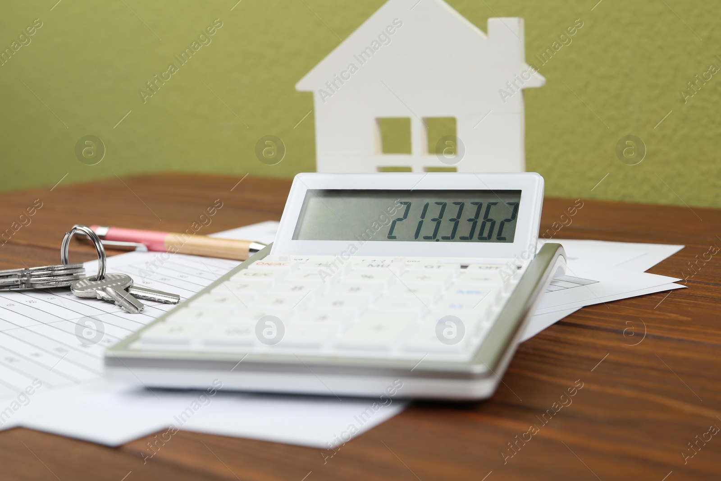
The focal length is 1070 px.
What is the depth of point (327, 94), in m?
0.639
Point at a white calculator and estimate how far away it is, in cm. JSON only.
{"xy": [365, 295], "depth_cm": 41.2}
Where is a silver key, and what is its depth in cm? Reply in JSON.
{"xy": [109, 290], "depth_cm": 48.3}
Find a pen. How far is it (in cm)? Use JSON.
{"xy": [176, 243], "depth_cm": 60.1}
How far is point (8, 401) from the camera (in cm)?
38.0
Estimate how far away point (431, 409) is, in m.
0.368
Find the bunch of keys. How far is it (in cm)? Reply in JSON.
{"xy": [111, 281], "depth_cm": 50.1}
